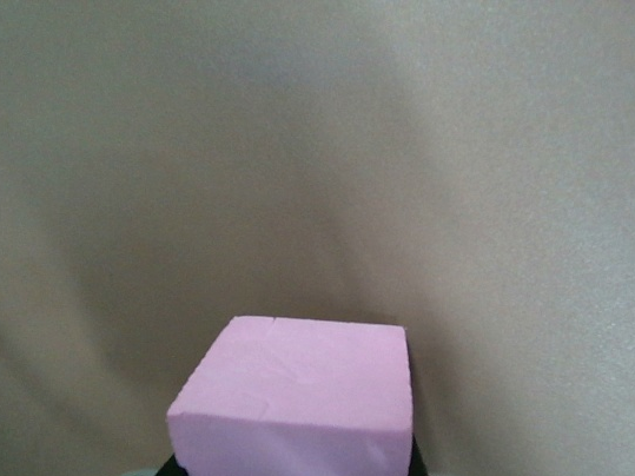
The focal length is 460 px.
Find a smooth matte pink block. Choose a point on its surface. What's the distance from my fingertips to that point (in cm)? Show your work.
Where the fingertips would meet: at (303, 460), depth ≈ 16.4 cm
Smooth matte pink block: at (290, 421), depth ≈ 11.5 cm
Forward = object depth - fingertip depth = 11.5 - 16.4 = -4.9 cm
Right of the fingertips ≈ 0.0 cm
Down from the fingertips ≈ -2.9 cm
Distance = √(forward² + right² + down²) = √((-4.9)² + 0.0² + (-2.9)²) = 5.7 cm
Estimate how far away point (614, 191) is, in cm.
14.8
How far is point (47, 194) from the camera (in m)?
0.20
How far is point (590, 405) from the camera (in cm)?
16.2
